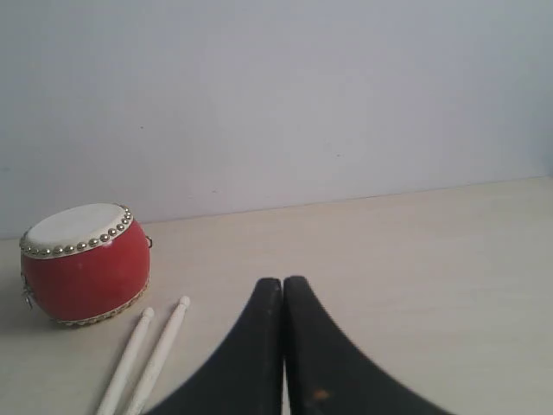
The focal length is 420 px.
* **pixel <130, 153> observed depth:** 67.0 cm
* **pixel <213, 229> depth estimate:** 66.7 cm
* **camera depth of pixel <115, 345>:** 45.0 cm
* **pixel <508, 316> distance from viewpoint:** 41.8 cm
